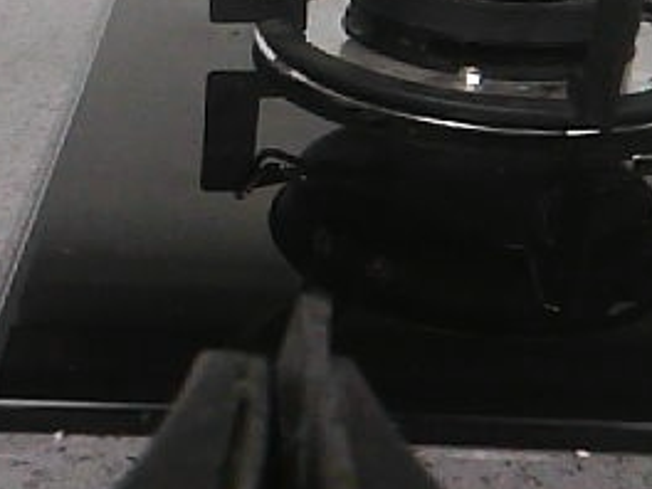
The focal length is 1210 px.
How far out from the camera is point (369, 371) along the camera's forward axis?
0.883 feet

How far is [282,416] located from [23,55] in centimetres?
35.5

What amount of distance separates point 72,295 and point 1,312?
0.058 ft

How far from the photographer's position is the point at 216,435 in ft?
0.347

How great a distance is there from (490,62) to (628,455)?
18.6 centimetres

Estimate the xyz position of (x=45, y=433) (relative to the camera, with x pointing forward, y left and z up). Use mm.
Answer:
(247, 57, -38)

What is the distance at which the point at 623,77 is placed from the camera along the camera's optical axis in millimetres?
425

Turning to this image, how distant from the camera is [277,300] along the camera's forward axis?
0.292 meters

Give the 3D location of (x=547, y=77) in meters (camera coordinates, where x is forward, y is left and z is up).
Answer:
(0.412, -0.075, 0.057)

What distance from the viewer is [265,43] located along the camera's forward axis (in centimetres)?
43.4

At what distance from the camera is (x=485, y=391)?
265mm

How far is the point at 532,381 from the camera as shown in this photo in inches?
10.58

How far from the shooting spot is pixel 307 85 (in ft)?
1.350

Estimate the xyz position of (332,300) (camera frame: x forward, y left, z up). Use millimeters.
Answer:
(294, -1, -13)

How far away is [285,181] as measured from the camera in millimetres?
353

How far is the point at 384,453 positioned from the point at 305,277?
20.1cm
